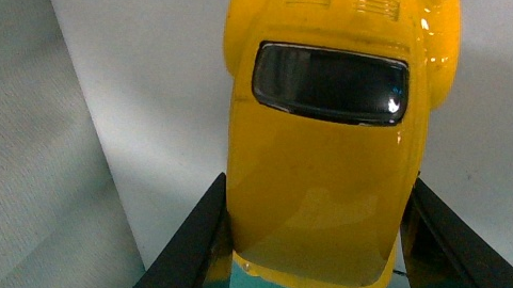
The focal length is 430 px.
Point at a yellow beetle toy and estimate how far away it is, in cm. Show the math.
Position in the image: (329, 176)
Endpoints: (234, 82), (427, 129)
Apparent size = sqrt((427 - 234)^2 + (129 - 82)^2) = 199 px
True size: about 3.5 cm
Depth = focal length * true size / apparent size = 430 * 3.5 / 199 = 7.6 cm
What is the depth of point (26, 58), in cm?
16.0
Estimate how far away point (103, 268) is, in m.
0.218
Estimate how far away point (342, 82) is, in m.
0.071
